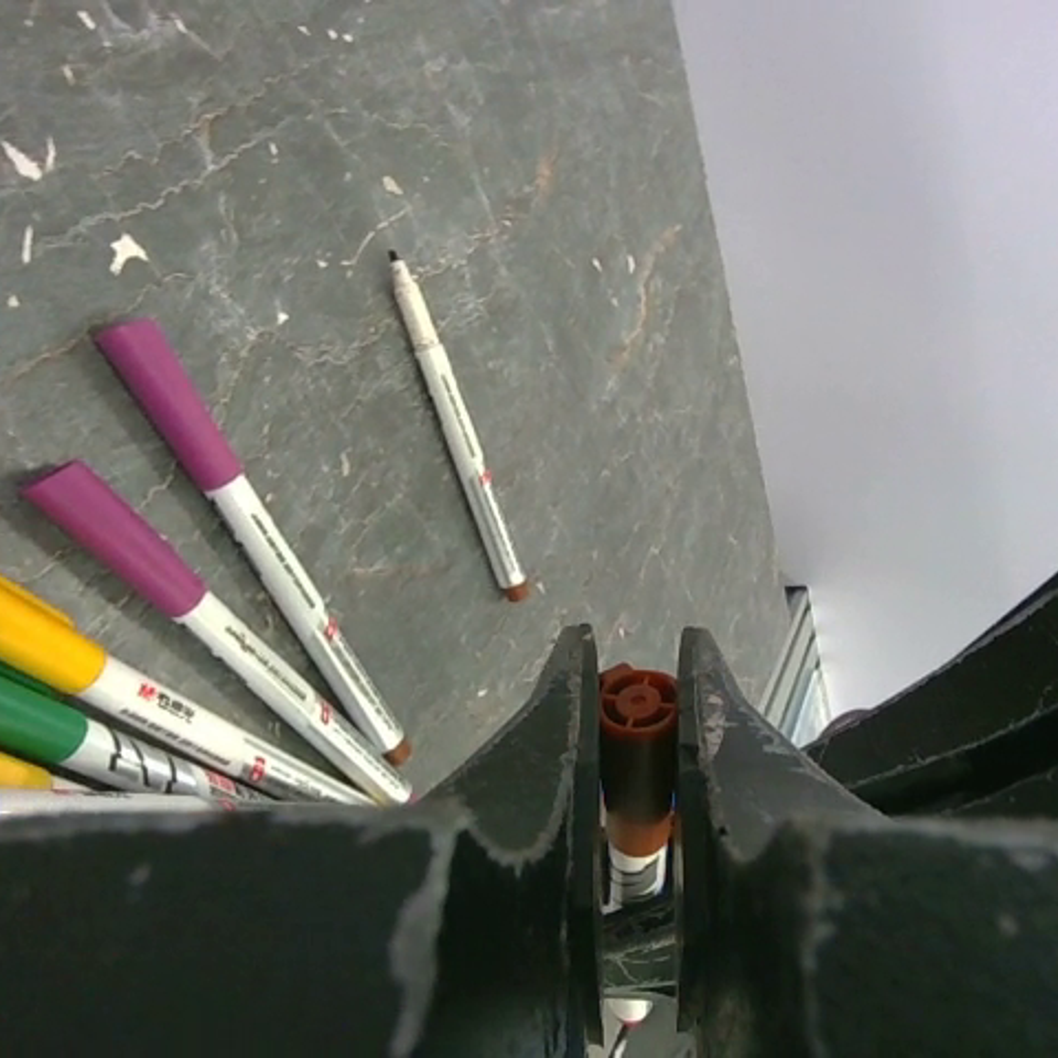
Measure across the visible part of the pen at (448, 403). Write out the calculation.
True size ≈ 13.0 cm
Opposite edges: (393, 251), (519, 599)
Size in the image = sqrt((519 - 393)^2 + (599 - 251)^2) = 370 px
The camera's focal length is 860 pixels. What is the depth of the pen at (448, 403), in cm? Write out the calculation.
Distance = focal length * true size / size in the image = 860 * 13.0 / 370 = 30.2 cm
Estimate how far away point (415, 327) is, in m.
0.284
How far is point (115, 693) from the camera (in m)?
0.174
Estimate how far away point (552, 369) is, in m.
0.381
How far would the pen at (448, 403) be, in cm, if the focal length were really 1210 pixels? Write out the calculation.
Distance = focal length * true size / size in the image = 1210 * 13.0 / 370 = 42.5 cm
